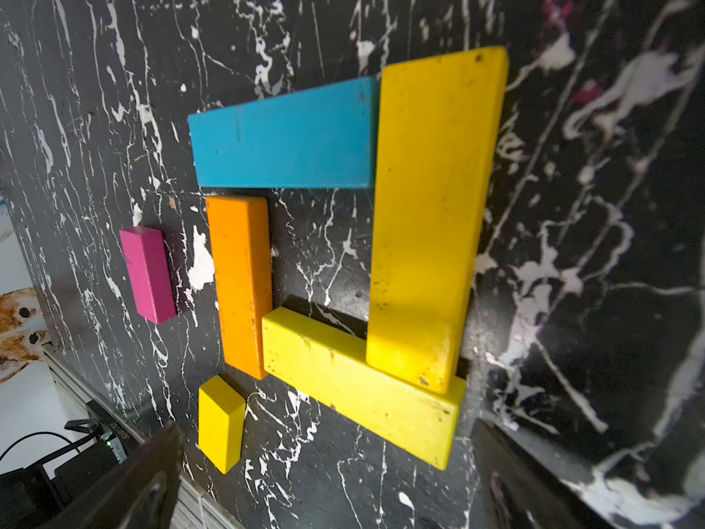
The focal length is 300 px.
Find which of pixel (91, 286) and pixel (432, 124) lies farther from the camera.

pixel (91, 286)

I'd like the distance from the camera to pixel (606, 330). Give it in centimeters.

8.5cm

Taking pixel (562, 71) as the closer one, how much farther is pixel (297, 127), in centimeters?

2.3cm

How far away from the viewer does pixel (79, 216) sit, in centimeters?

25.6cm

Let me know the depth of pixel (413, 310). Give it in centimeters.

9.4cm

